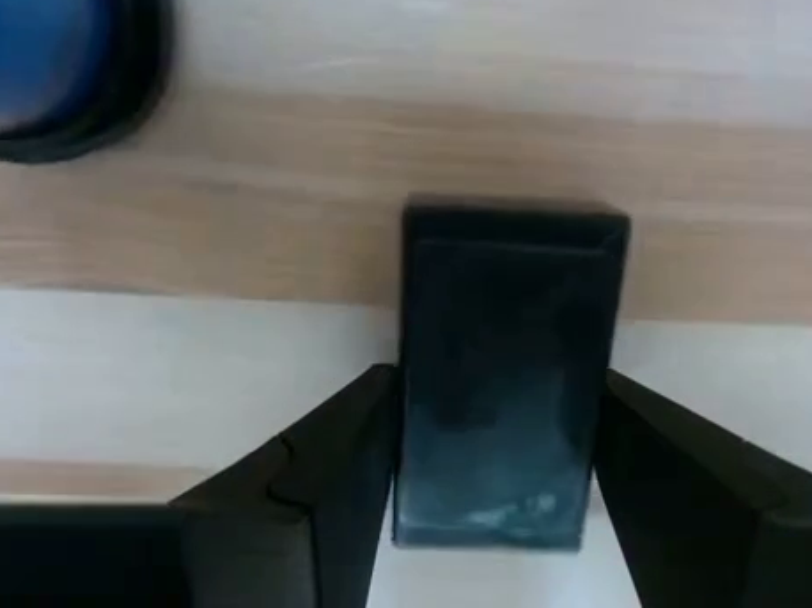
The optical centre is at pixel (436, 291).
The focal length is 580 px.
> Provide the 3D position vector of the black disc in the camera's frame, axes x right, y down, z forward, in m.
(-0.049, -0.027, 0.087)
